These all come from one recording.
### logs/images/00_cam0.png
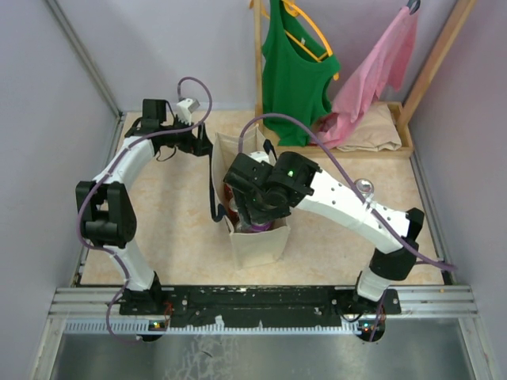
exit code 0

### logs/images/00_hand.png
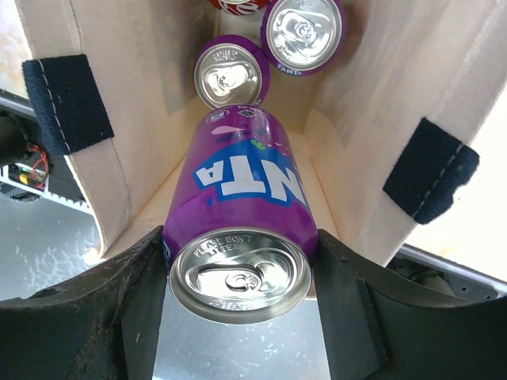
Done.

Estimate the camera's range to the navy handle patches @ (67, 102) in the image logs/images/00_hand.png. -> 5.1 inches
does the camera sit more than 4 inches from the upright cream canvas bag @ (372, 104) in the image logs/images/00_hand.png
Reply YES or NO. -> YES
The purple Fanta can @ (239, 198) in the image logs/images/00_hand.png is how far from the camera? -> 4.4 inches
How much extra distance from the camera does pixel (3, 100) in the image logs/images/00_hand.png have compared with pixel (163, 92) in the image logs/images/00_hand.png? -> 6.7 inches
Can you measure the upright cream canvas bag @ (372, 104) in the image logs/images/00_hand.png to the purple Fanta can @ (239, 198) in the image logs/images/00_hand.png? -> 6.2 inches
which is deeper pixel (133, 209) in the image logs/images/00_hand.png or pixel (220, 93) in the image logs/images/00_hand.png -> Pixel (220, 93) in the image logs/images/00_hand.png
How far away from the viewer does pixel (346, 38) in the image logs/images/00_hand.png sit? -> 11.3 inches
